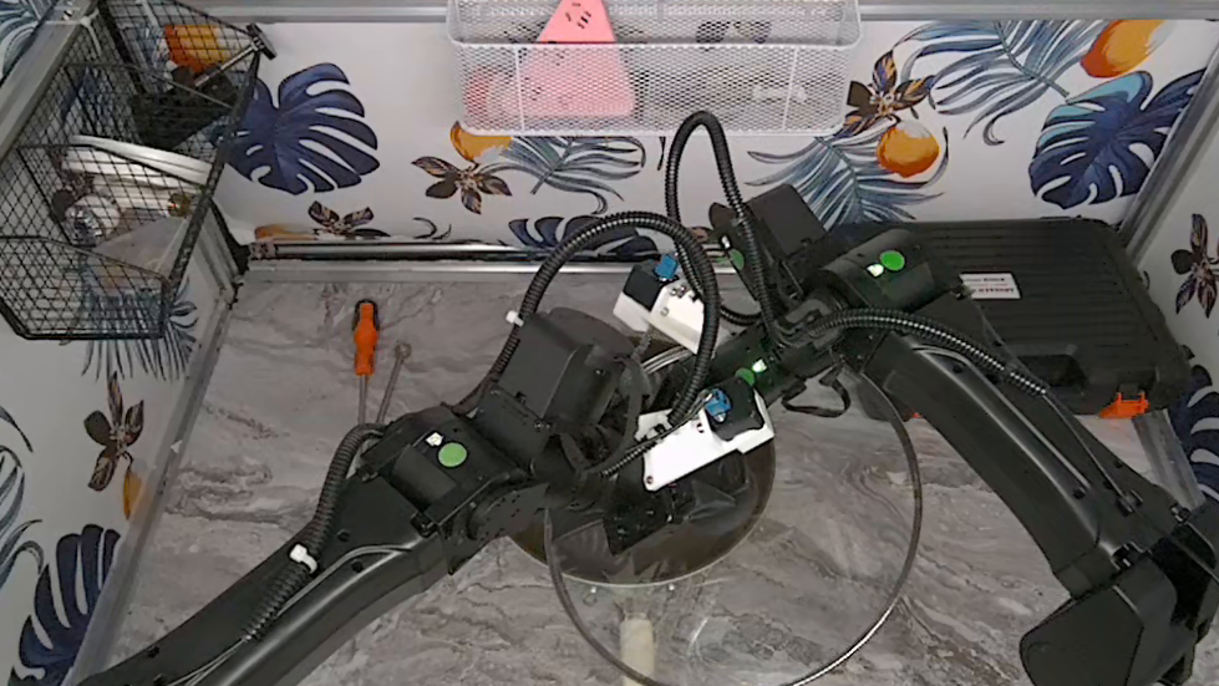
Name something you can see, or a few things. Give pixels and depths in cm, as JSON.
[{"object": "frying pan cream handle", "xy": [638, 641], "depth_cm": 83.3}, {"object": "orange handled screwdriver", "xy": [366, 334], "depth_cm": 115.0}, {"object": "black tool case", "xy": [1068, 284], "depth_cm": 113.4}]
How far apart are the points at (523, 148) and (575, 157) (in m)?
0.064
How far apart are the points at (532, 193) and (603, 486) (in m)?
0.673
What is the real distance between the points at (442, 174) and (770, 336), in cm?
64.6
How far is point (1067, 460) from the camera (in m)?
0.510
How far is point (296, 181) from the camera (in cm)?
119.0
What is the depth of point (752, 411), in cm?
58.9
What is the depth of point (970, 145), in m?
1.115
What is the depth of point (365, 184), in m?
1.193
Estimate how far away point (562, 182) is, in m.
1.173
